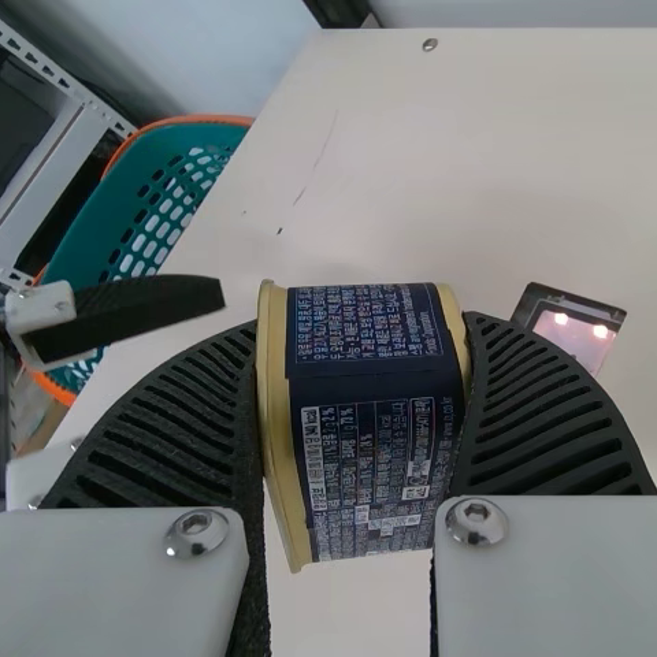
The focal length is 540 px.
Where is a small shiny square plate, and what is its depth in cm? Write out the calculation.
Pixel: (568, 330)
Edges: (520, 297), (610, 343)
Span in pixels = √((610 - 520)² + (343 - 297)²) = 101 px
Physical span ≈ 6.1 cm
Distance = focal length · physical span / span in pixels = 540 · 6.1 / 101 = 32.6 cm
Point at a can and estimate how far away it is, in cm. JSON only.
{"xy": [372, 453], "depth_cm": 10.9}
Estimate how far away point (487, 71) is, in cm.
42.4
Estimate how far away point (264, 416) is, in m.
0.10
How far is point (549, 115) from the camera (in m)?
0.38
